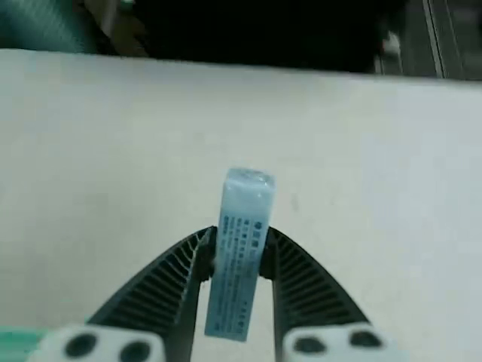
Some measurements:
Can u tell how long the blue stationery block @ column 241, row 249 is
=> 7 centimetres
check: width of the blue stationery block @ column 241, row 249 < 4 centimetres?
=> Yes
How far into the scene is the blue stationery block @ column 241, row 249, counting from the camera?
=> 12 centimetres
